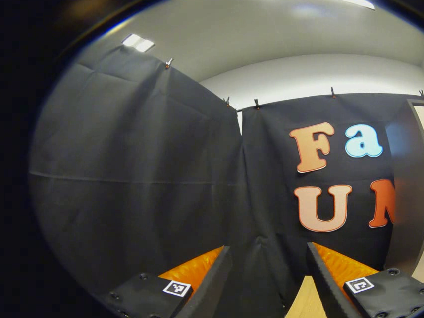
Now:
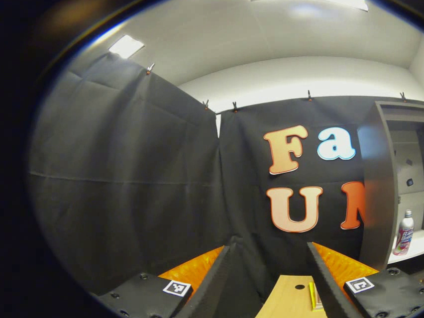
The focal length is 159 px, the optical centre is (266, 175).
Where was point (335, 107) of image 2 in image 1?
[360, 104]
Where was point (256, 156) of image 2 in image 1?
[281, 154]
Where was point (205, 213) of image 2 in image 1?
[231, 213]
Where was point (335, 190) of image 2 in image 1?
[364, 188]
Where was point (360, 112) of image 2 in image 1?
[385, 109]
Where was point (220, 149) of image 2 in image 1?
[243, 146]
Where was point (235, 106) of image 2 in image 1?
[256, 103]
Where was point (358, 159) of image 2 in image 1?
[386, 157]
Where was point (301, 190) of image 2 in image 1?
[330, 189]
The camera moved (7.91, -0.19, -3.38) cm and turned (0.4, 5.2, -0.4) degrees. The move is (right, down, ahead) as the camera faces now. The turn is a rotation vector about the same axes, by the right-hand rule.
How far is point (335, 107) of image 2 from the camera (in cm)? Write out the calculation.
In image 1: (360, 104)
Lens distortion: too large to triangulate
Estimated depth ~ 94.1 cm
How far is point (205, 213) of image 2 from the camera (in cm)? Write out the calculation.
In image 1: (231, 213)
Lens distortion: too large to triangulate
Estimated depth ~ 85.3 cm
